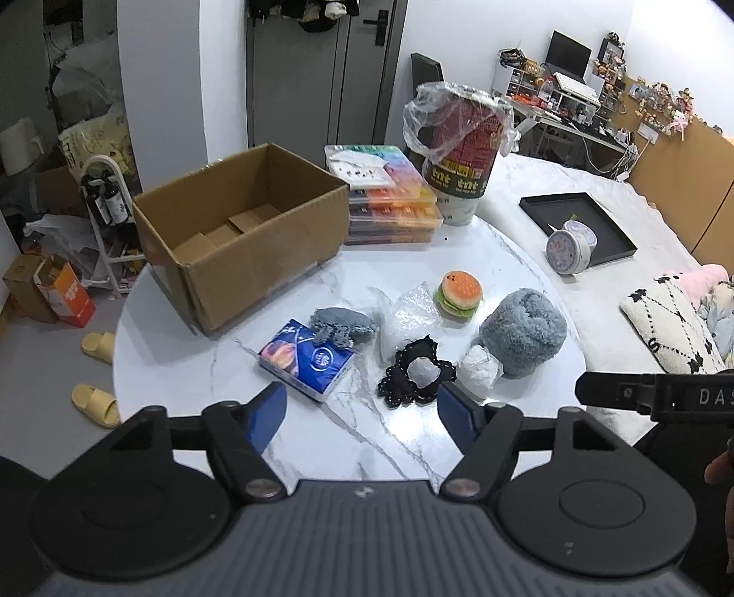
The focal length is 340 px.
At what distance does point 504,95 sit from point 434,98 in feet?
5.424

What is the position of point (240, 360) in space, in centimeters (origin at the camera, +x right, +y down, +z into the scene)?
(-11.8, 5.2, 31.2)

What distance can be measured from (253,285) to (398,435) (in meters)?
0.194

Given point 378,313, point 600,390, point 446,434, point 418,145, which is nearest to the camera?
point 600,390

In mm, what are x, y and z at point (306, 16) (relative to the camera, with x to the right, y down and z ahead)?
(-258, -1320, 1119)

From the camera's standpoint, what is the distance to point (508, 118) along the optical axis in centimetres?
38.0

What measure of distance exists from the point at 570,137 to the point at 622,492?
238.1 cm

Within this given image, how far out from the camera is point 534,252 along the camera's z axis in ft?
3.079

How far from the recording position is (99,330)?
1057 millimetres

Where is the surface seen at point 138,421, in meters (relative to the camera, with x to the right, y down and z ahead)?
(-0.063, 0.032, 0.076)

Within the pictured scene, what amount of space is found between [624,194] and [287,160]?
202.4cm

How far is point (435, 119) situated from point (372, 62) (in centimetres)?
152.0

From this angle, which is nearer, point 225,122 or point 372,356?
point 372,356

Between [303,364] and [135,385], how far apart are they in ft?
0.567

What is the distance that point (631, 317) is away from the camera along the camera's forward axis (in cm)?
79.3

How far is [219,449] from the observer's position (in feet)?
0.234

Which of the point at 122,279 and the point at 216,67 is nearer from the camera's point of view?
the point at 216,67

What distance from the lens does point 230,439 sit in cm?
7.6

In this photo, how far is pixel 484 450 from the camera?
7.2cm

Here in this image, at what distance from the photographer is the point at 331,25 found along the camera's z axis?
4.058ft

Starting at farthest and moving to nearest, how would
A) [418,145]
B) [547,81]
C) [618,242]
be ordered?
[547,81], [618,242], [418,145]

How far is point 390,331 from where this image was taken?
32.6 cm

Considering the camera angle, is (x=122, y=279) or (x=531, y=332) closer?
(x=531, y=332)
